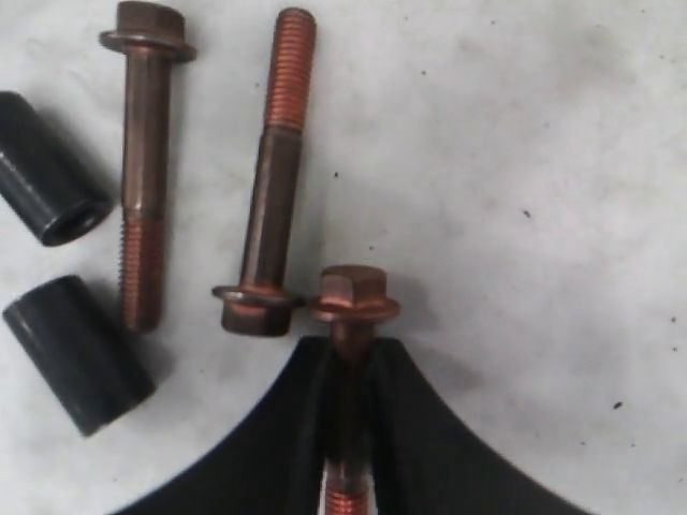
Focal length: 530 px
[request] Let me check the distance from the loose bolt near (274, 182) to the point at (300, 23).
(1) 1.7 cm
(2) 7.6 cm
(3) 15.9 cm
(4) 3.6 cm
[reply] 4
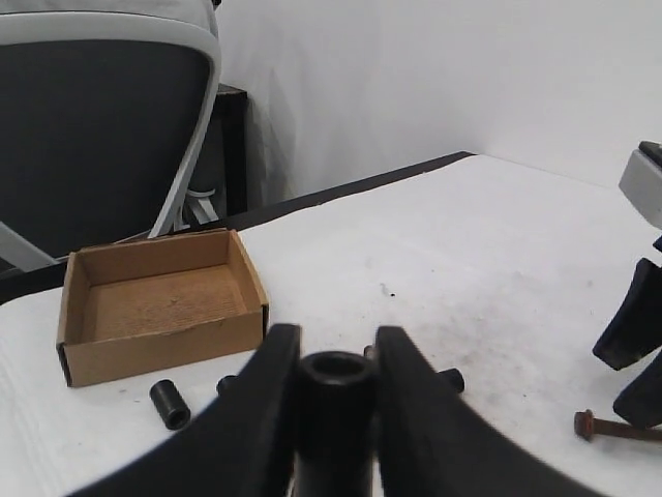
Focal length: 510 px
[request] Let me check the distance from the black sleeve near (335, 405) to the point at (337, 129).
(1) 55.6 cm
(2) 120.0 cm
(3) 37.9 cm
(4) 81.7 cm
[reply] 2
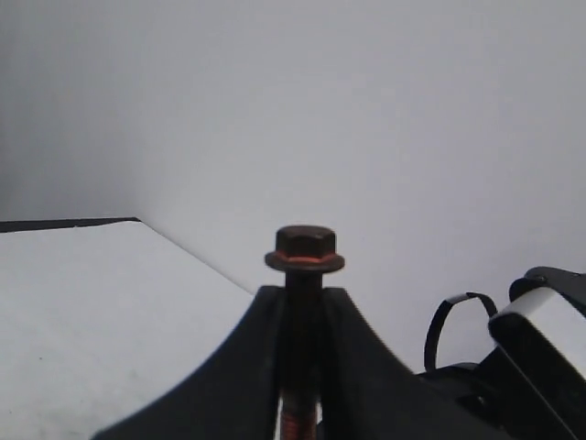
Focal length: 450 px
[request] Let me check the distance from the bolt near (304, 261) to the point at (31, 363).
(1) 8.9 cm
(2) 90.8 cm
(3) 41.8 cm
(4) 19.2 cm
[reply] 3
